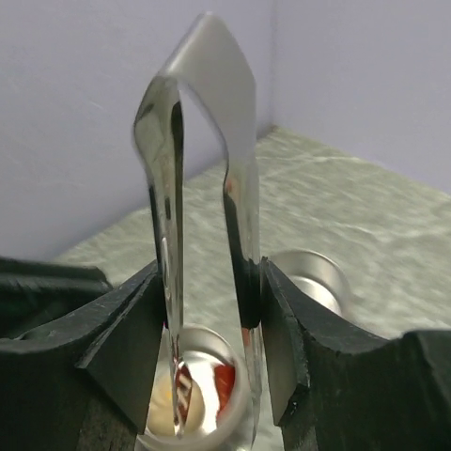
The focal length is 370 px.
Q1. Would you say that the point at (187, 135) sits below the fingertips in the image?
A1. No.

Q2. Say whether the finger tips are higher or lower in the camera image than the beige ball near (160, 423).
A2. The finger tips are higher in the camera image.

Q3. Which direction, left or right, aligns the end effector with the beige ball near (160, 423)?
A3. That's left.

